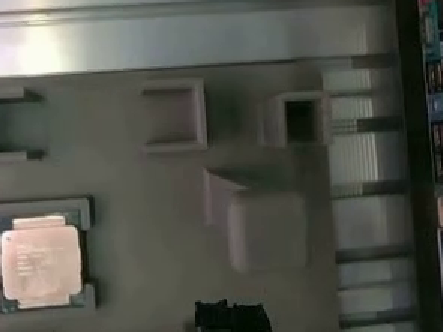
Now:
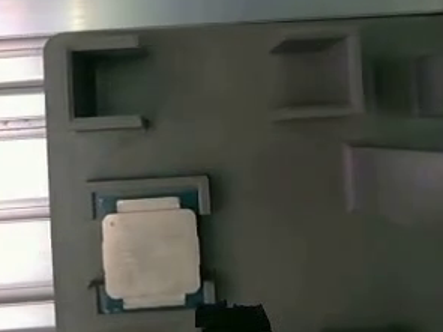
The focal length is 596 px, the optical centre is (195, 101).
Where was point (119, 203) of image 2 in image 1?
[14, 222]
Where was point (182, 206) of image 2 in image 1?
[66, 223]
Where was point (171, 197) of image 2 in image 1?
[58, 216]
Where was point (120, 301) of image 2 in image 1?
[15, 302]
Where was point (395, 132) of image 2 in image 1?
[247, 160]
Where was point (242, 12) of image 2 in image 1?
[122, 61]
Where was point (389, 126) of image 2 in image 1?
[242, 155]
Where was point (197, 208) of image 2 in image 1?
[79, 224]
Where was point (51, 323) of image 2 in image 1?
out of view
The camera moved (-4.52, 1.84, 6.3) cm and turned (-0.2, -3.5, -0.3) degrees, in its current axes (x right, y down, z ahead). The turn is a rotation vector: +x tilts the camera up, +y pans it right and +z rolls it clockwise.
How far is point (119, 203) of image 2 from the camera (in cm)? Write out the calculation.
Same point in image 1: (14, 222)
Lens distortion: small
With the camera's turn undone = (14, 222) rotated by (0.2, 3.5, 0.3) degrees = (53, 217)
Shift in x = 53 - 119 = -66 px
Pixels from centre = 53 - 195 = -142 px
Depth = (focal length · move right - pixels from centre · move ahead) / shift = (596 · (-4.52) - (-142) · 6.3) / (-66) = (-2693.92 - (-894.6)) / (-66) = -1799.32 / (-66) = 27.3 cm
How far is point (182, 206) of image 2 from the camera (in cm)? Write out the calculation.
Same point in image 1: (66, 223)
Lens distortion: small
With the camera's turn undone = (66, 223) rotated by (0.2, 3.5, 0.3) degrees = (103, 219)
Shift in x = 103 - 182 = -79 px
Pixels from centre = 103 - 195 = -92 px
Depth = (focal length · move right - pixels from centre · move ahead) / shift = (596 · (-4.52) - (-92) · 6.3) / (-79) = (-2693.92 - (-579.6)) / (-79) = -2114.32 / (-79) = 26.8 cm
